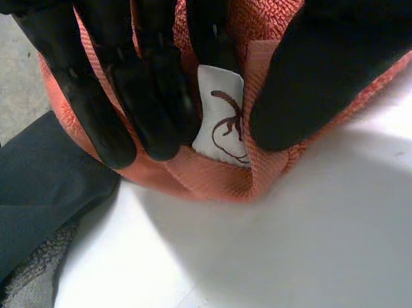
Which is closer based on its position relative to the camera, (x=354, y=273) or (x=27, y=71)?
(x=354, y=273)

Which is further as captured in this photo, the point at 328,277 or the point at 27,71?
the point at 27,71

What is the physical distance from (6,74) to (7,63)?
0.064ft

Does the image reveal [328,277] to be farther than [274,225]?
No

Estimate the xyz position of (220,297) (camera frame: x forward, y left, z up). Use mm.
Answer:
(100, -5, -48)

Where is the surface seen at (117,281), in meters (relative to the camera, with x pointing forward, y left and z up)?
(0.132, 0.040, -0.057)

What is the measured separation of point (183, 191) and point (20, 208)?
8.4 cm

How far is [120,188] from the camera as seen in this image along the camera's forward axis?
0.18 meters

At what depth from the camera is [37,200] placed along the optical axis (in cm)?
16.6

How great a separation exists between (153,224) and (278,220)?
63mm

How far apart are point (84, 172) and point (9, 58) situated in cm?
45.6

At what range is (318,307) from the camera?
3.26 inches

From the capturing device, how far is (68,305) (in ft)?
0.46

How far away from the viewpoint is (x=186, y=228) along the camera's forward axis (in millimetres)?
130

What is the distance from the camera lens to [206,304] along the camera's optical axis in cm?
10.1

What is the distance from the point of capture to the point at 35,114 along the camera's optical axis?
0.54 metres

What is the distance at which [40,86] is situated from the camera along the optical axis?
536mm

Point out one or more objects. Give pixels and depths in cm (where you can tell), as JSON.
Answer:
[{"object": "white label", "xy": [220, 126]}, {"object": "dark garment", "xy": [12, 207], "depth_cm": 14.8}, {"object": "towel", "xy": [211, 181]}]
